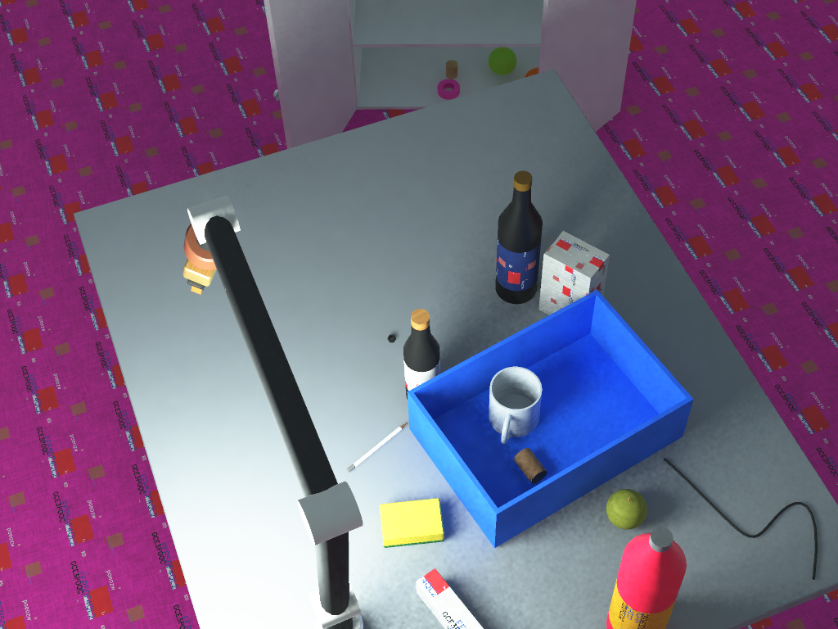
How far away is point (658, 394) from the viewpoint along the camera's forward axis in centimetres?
213.8

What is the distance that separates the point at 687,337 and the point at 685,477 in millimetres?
285

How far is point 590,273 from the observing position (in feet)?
7.043

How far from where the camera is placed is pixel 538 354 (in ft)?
7.274

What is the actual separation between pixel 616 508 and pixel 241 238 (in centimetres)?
88.5

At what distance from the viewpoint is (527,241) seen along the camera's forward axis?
216.8 cm

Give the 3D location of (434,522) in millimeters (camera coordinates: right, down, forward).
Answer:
(24, 331, 2031)

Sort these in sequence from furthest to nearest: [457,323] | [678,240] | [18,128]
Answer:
[18,128]
[678,240]
[457,323]

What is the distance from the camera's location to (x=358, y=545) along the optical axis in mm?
2047

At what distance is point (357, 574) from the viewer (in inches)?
79.45

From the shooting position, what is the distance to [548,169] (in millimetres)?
2499

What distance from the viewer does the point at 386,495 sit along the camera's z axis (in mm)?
2098

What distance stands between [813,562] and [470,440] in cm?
58.1

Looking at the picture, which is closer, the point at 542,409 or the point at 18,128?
the point at 542,409

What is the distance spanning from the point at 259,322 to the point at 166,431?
0.594 metres

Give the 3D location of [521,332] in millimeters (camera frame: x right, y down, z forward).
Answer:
(171, 29, 2133)

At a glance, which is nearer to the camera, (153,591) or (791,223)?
(153,591)
